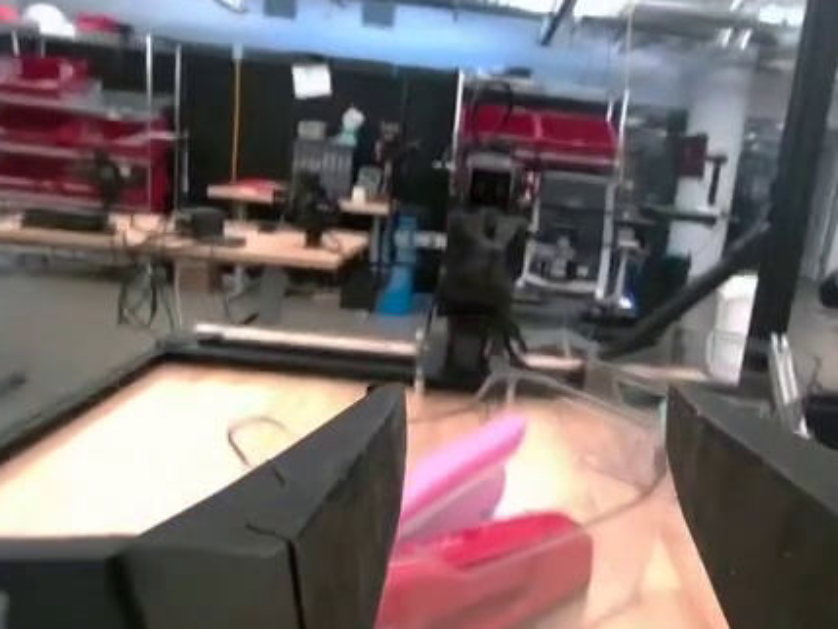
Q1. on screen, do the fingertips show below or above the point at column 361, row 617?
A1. above

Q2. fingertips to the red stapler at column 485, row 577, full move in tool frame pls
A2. left by 0.4 in / down by 7.7 in / forward by 6.7 in

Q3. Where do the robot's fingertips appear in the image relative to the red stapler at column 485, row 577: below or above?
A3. above

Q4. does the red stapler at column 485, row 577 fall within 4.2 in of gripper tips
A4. no

